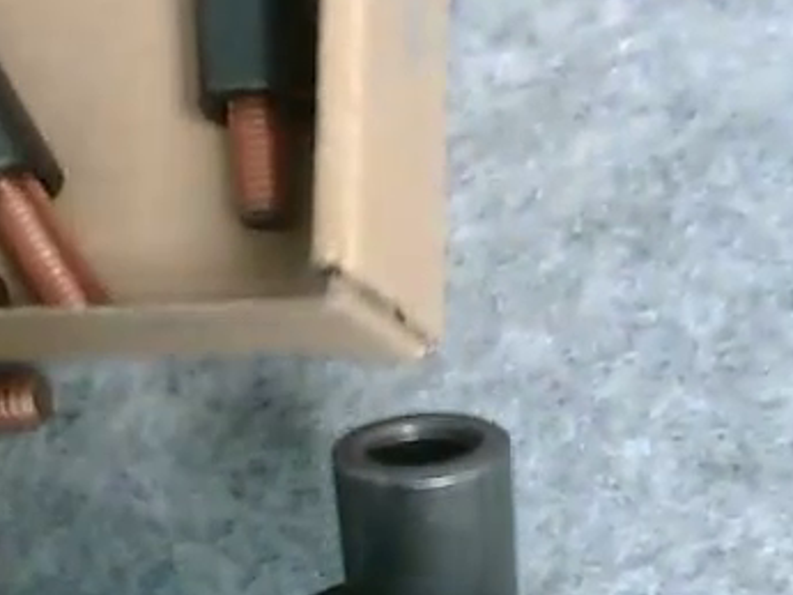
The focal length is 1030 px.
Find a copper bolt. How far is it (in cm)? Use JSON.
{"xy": [256, 125], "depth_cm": 15.1}
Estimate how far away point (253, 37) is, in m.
0.147
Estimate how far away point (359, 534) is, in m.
0.105
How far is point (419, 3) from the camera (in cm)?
13.8
